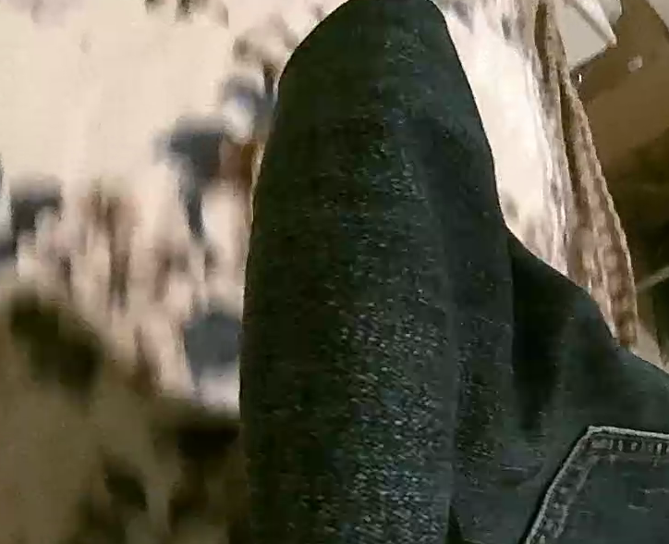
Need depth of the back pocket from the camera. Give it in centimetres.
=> 18.6
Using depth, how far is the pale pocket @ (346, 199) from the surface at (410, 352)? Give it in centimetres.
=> not visible
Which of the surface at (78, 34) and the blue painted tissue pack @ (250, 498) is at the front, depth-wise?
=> not visible
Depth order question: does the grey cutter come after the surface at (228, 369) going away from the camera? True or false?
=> can't see any grey cutter
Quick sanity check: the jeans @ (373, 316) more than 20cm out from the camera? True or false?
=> false
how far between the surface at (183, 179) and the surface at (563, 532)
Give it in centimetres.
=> 25.5
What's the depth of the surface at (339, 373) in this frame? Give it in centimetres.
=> 9.3
